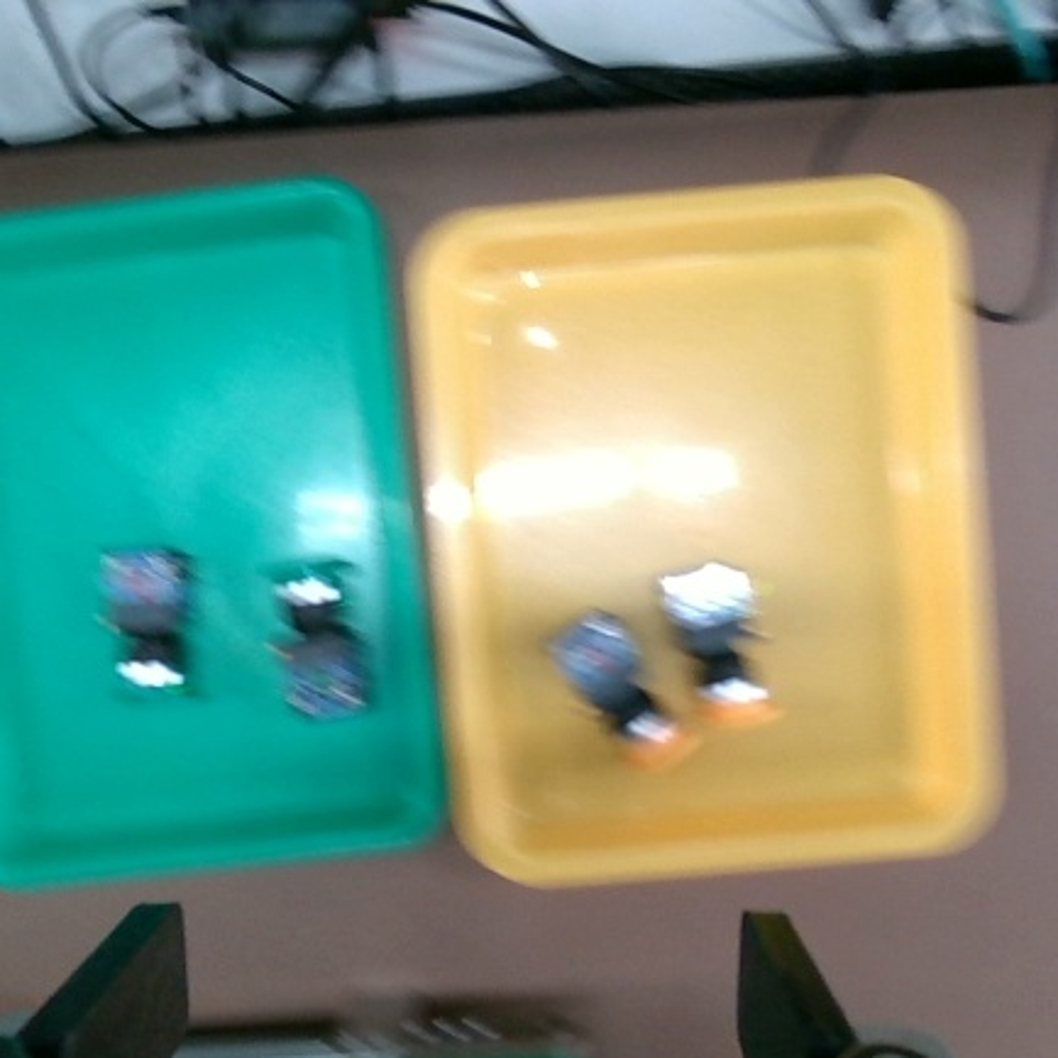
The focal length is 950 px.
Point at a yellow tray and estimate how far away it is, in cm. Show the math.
Pixel: (678, 379)
Opposite edges: (678, 194), (734, 869)
Span in pixels = sqrt((734 - 678)^2 + (869 - 194)^2) = 677 px
True span: about 33.2 cm
Distance from the camera = focal length * true span / span in pixels = 950 * 33.2 / 677 = 46.6 cm
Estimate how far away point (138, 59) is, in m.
0.473
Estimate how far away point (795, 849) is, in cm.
47.2
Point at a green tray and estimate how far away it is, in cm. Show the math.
Pixel: (145, 372)
Opposite edges: (123, 203), (202, 865)
Span in pixels = sqrt((202 - 123)^2 + (865 - 203)^2) = 667 px
True span: about 33.3 cm
Distance from the camera = focal length * true span / span in pixels = 950 * 33.3 / 667 = 47.4 cm
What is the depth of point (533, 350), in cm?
48.4
